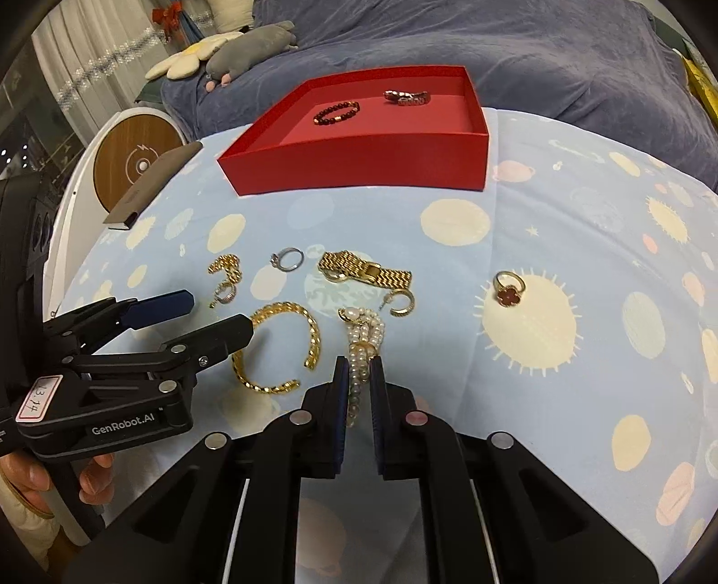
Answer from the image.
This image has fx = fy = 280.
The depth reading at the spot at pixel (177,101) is 79 centimeters.
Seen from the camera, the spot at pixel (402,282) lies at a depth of 16 centimeters.
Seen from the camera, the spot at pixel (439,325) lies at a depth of 15 centimeters.
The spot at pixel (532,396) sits 11 centimeters from the camera.
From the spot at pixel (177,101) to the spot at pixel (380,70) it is 106 centimeters.
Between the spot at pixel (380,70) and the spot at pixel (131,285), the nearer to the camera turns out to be the spot at pixel (131,285).
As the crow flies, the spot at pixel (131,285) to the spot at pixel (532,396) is 37 centimeters.
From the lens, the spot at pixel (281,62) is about 72 centimeters away.
